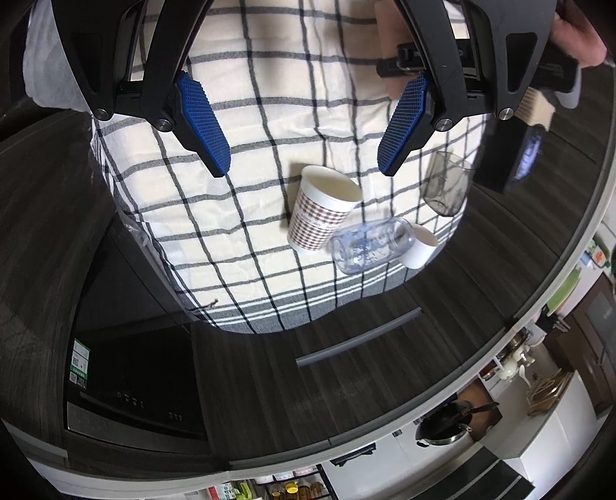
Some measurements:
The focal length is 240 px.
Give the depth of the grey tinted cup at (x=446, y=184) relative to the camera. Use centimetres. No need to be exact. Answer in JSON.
{"result_cm": 31}
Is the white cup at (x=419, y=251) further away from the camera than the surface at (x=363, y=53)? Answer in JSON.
{"result": true}
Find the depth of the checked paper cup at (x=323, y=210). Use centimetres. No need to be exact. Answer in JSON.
{"result_cm": 24}
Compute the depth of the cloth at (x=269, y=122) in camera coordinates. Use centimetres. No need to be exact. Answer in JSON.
{"result_cm": 22}
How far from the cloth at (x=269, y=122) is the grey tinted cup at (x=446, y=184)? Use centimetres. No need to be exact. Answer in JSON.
{"result_cm": 27}
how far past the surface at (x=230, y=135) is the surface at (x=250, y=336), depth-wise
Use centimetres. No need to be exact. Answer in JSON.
{"result_cm": 69}
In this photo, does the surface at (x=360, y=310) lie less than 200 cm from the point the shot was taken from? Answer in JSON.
{"result": true}
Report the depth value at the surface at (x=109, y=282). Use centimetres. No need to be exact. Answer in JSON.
{"result_cm": 43}
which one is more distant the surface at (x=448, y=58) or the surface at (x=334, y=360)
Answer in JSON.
{"result": "surface at (x=334, y=360)"}
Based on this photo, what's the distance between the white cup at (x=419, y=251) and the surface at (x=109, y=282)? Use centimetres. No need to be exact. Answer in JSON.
{"result_cm": 68}
